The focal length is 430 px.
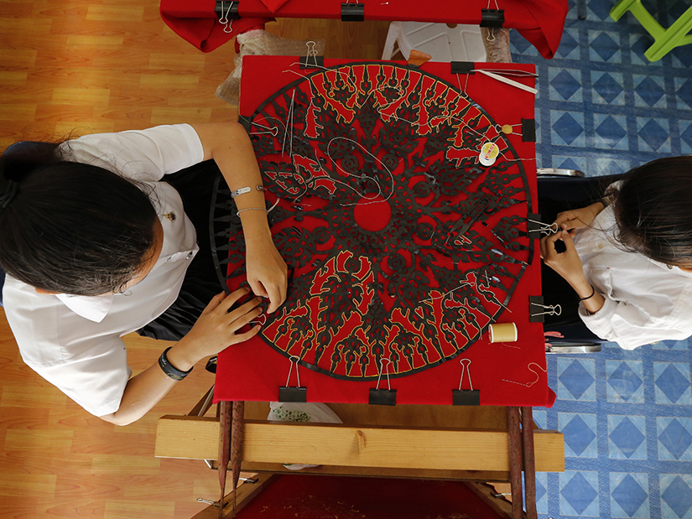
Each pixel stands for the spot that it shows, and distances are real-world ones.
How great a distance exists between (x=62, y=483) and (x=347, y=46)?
7.56 ft

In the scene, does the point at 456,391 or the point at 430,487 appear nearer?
the point at 456,391

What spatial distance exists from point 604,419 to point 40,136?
2886 mm

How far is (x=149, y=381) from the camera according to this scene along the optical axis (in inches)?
44.7

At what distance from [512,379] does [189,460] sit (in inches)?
60.0

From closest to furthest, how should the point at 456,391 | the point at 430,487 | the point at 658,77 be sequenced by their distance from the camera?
the point at 456,391
the point at 430,487
the point at 658,77

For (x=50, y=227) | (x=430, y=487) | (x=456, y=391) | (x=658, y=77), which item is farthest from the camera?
(x=658, y=77)

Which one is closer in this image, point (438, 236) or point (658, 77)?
point (438, 236)

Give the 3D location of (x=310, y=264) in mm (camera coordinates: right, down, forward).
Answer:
(-86, 13, 1088)

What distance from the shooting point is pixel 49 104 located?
2159 millimetres

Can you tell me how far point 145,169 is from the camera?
1088 millimetres

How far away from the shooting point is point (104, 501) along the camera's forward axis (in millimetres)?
1903

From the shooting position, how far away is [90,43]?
86.3 inches

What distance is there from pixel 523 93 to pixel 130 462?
6.83 ft

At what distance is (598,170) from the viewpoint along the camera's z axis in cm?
205

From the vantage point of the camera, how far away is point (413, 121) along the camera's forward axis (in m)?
1.15

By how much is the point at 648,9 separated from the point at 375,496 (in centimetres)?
270

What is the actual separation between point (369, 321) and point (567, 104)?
1775 mm

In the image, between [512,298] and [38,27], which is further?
[38,27]

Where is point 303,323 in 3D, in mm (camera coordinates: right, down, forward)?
(-103, 157, 1067)

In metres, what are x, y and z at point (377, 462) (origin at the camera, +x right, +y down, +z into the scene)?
(0.08, 0.50, 1.05)

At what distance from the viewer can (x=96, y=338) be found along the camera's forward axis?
1.08m

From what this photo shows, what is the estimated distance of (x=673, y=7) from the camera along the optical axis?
2166 millimetres
